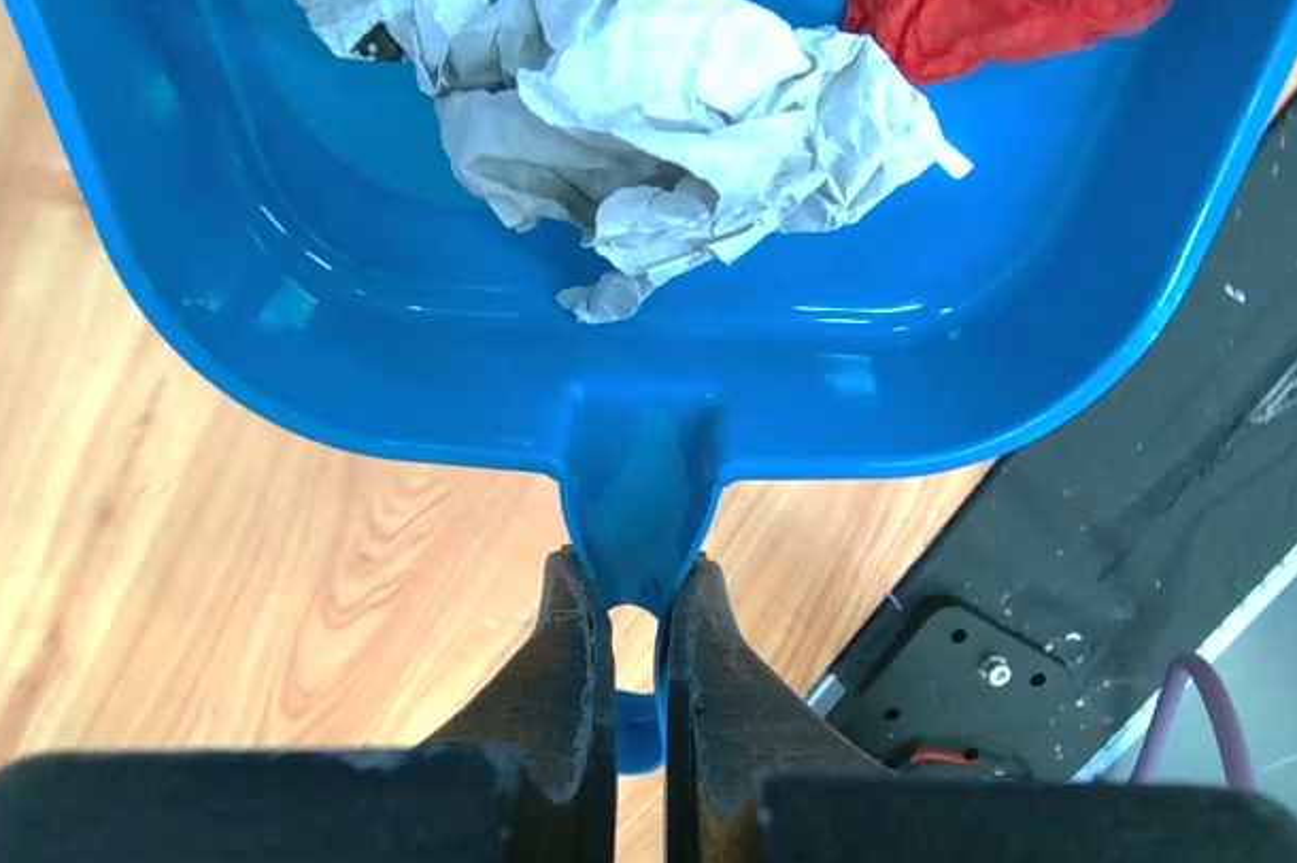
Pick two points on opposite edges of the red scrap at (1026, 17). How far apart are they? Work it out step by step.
True size ≈ 3.2 cm
Edge pixels: (847, 17), (1155, 17)
Size in pixels = 1155 − 847 = 308 px
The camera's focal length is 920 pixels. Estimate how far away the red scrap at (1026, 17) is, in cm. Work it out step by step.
Depth = focal length × true size / size in pixels = 920 × 3.2 / 308 = 9.6 cm
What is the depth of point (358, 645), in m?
0.329
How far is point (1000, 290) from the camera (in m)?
0.117
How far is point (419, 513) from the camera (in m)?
0.311
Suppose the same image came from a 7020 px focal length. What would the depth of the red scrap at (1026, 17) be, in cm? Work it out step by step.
Depth = focal length × true size / size in pixels = 7020 × 3.2 / 308 = 72.9 cm
